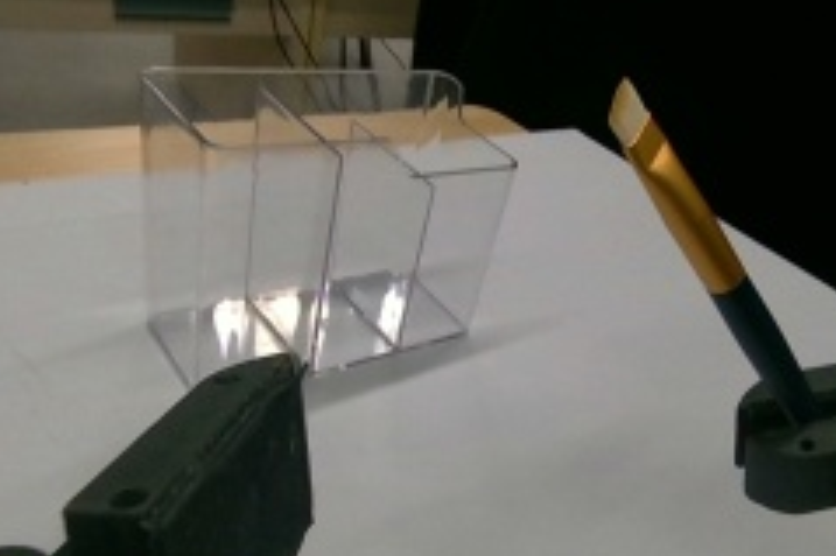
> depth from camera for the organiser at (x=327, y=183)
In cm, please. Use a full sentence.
The depth of the organiser at (x=327, y=183) is 24.8 cm.
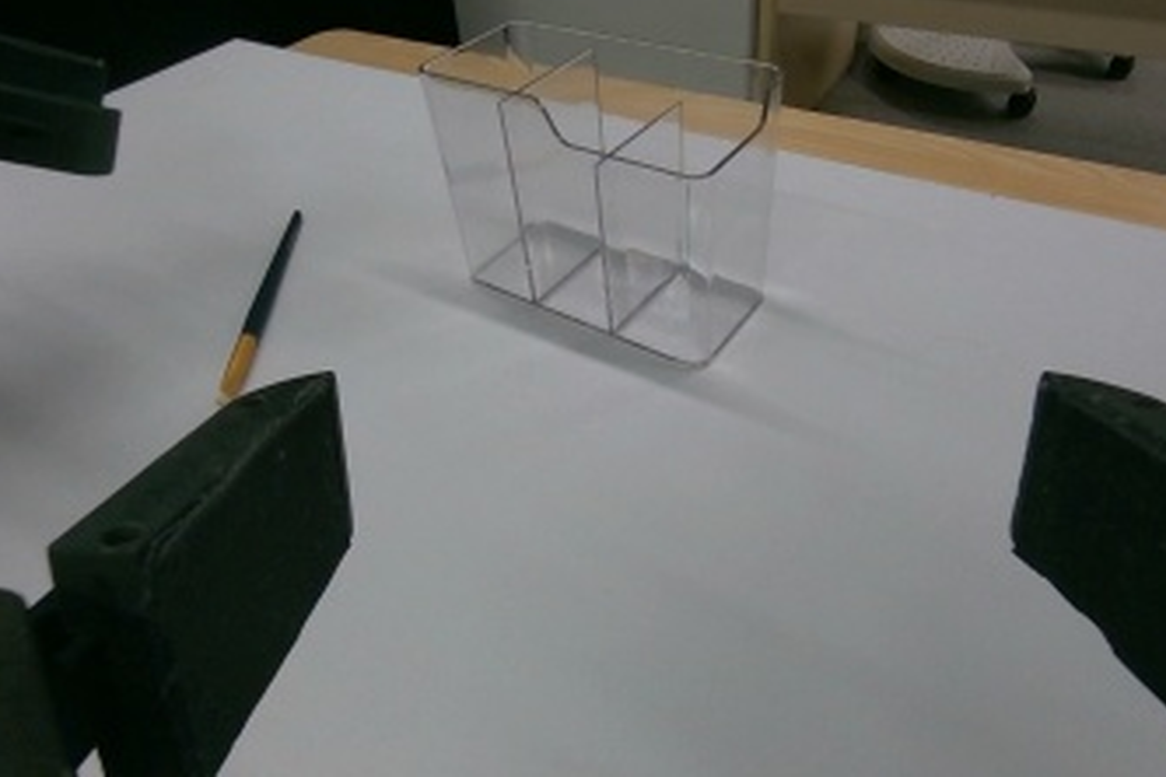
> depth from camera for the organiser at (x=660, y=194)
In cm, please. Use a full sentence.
The depth of the organiser at (x=660, y=194) is 25.7 cm.
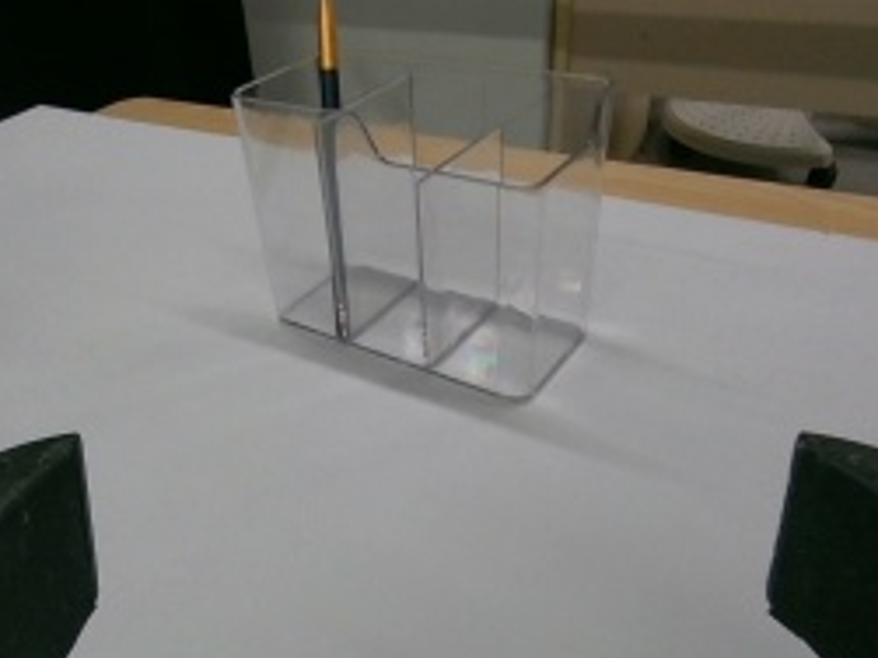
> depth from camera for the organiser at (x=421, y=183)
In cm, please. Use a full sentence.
The depth of the organiser at (x=421, y=183) is 24.9 cm.
